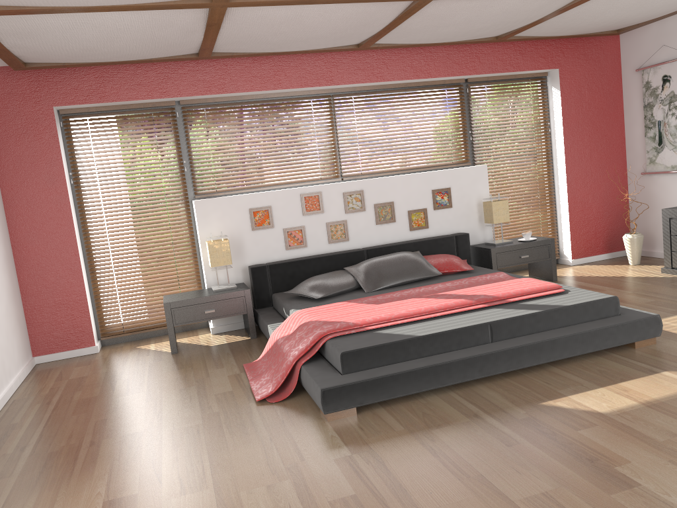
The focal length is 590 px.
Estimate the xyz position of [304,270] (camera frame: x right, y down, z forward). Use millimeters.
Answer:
(-306, 145, 5262)

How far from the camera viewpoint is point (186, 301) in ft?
15.5

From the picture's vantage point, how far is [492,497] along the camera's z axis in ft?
7.21

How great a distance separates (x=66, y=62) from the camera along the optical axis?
4539 millimetres

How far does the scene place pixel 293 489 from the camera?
95.6 inches

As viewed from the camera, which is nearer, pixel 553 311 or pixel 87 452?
pixel 87 452

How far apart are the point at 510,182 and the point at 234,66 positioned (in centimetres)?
312

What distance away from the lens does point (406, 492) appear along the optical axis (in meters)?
2.30

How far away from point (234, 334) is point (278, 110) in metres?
2.13

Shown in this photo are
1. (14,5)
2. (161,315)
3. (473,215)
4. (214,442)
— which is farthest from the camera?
(473,215)

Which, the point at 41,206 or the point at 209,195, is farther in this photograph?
the point at 209,195

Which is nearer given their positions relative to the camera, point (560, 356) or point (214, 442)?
point (214, 442)

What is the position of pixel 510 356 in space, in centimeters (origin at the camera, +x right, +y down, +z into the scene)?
(97, 58, 331)

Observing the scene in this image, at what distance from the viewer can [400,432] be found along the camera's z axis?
2.83 meters

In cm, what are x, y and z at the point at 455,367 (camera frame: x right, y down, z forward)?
(64, 62, 322)

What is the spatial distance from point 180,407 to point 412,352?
1432 mm

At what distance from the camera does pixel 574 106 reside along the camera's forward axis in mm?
6248

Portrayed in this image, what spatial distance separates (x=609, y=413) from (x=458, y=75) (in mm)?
3979

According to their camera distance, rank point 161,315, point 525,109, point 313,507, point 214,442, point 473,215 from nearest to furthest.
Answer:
point 313,507 < point 214,442 < point 161,315 < point 473,215 < point 525,109

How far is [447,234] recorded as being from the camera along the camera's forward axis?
5.84m

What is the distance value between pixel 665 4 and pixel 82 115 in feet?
16.5

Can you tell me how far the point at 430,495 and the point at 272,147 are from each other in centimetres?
394

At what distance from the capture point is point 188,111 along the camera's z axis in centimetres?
530
